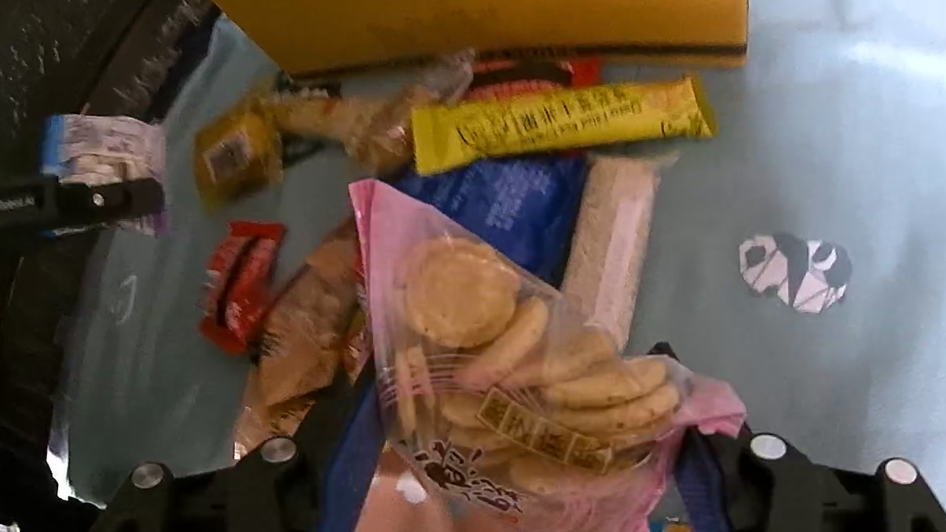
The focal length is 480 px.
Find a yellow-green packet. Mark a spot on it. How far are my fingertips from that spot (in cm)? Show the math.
Where the fingertips would meet: at (528, 364), depth ≈ 12.9 cm
Yellow-green packet: at (624, 112), depth ≈ 20.6 cm
Forward = object depth − fingertip depth = 20.6 − 12.9 = 7.7 cm
Right of the fingertips ≈ 4.3 cm
Down from the fingertips ≈ -8.9 cm
Straight-line distance = √(forward² + right² + down²) = √(7.7² + 4.3² + (-8.9)²) = 12.5 cm
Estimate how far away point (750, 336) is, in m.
0.175
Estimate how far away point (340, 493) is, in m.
0.071
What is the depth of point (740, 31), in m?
0.203
